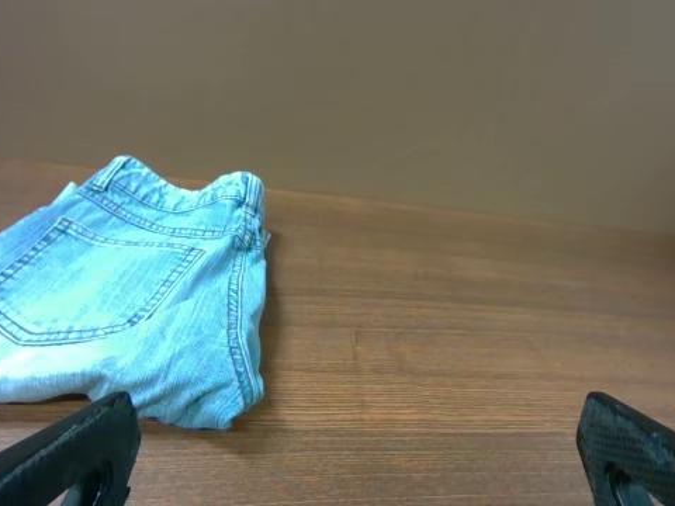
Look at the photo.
Need depth of the point at [492, 425] from the camera. Answer in centimeters. Reply in plain English.
Answer:
From where the picture was taken, the point at [492, 425] is about 32.1 centimetres away.
Need depth of the point at [290, 33] from the camera. Answer in centimeters. Reply in plain English.
Answer:
From where the picture was taken, the point at [290, 33] is about 50.6 centimetres away.
Need depth of the point at [512, 148] from the camera. Answer in centimeters. Reply in plain English.
Answer:
From where the picture was taken, the point at [512, 148] is about 60.0 centimetres away.
Need depth of the point at [196, 153] from the camera. Answer in centimeters. Reply in plain English.
Answer:
From where the picture was taken, the point at [196, 153] is about 57.1 centimetres away.
Need depth of the point at [267, 345] from the camera. Answer in centimeters. Reply in plain English.
Answer:
From where the picture was taken, the point at [267, 345] is about 35.9 centimetres away.
Need depth of the point at [72, 65] from the camera. Answer in centimeters. Reply in plain English.
Answer:
From where the picture was taken, the point at [72, 65] is about 50.8 centimetres away.
the point at [460, 82] further than 30 centimetres from cam
(Y/N)
Answer:
Y
How far do you reckon the point at [290, 33] is from the point at [267, 345]? Answer in centimeters. Reply in plain English.
Answer:
The point at [267, 345] lies at a distance from the point at [290, 33] of about 34.8 centimetres.
